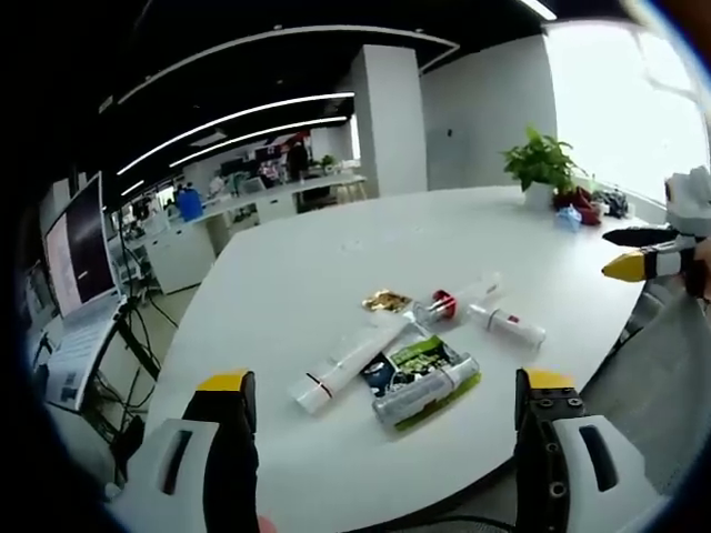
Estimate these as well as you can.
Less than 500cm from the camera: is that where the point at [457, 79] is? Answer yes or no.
Yes.
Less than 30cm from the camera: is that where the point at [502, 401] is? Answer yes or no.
Yes.
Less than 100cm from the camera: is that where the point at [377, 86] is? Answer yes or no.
No.
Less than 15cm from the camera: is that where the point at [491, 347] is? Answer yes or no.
No.
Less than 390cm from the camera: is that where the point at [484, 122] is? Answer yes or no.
Yes.
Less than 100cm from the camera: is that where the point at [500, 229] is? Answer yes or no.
Yes.
